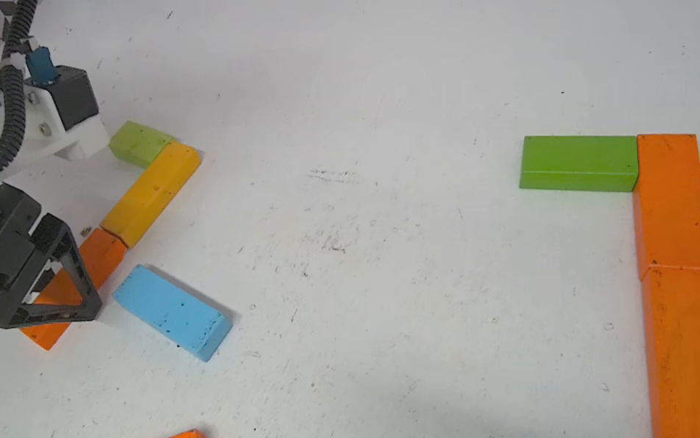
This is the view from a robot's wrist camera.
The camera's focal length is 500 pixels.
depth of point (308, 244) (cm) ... 33.0
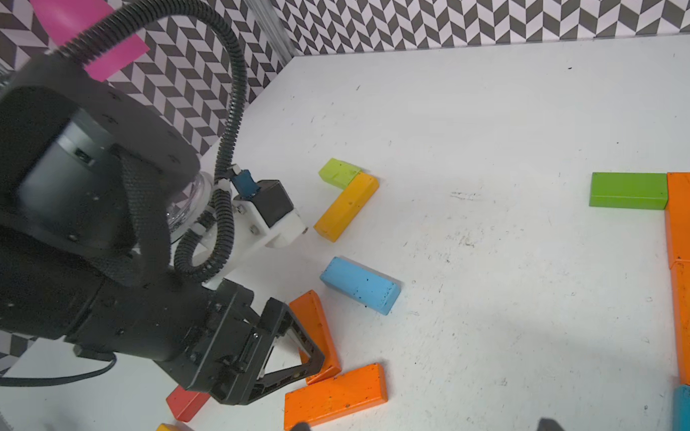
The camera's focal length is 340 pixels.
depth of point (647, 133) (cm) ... 30.5
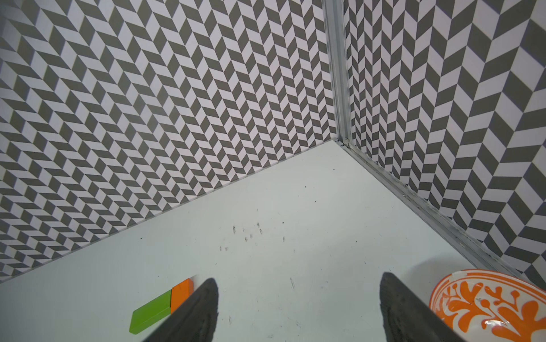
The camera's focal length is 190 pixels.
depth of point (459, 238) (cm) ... 28.3
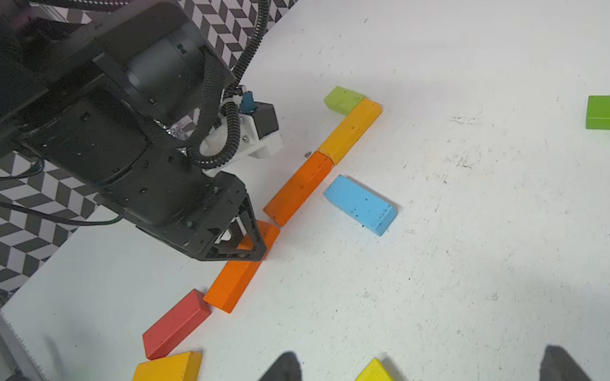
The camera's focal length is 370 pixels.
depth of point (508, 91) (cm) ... 35.8
